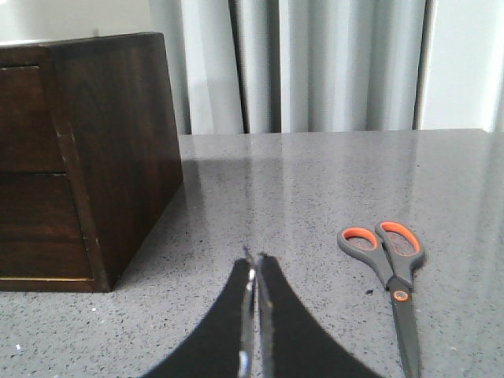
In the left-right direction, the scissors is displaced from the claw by 0.11 m to the right.
